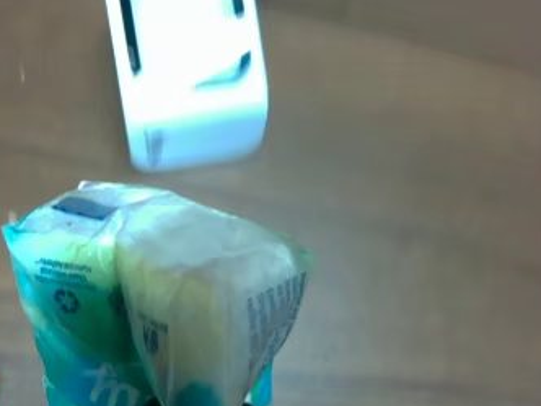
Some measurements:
Input: Which is the more faraway one, the spot at pixel column 5, row 261 or the spot at pixel column 51, row 278?
Output: spot at pixel column 5, row 261
Input: Now find how far the spot at pixel column 7, row 20 is from the spot at pixel column 5, row 261. (Unit: centimetres) Digits only.
Output: 18.6
Input: So how far away from us is the spot at pixel column 181, row 291 in this picture in centimetres? Digits only.
Output: 7.6
Input: Give me the depth of the spot at pixel column 328, row 69. (Unit: centimetres) Digits only.
Output: 41.9
Input: Let me know the depth of the spot at pixel column 7, row 20. (Unit: centimetres) Digits only.
Output: 38.2
